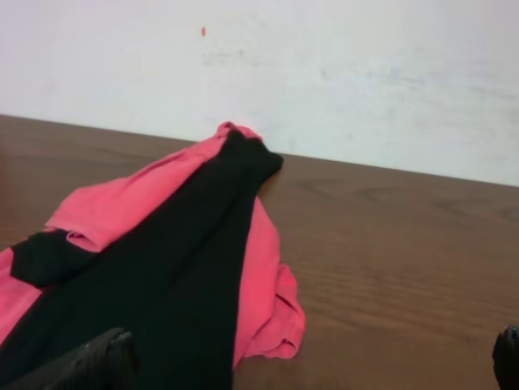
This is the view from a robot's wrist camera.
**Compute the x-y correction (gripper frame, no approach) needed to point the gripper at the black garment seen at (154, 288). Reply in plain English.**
To center the black garment seen at (154, 288) on the tool axis, the gripper moves 129 mm left and 115 mm down.

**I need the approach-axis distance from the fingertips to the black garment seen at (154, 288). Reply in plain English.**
In the gripper's forward direction, the gap from the tips to the black garment seen at (154, 288) measures 173 mm.

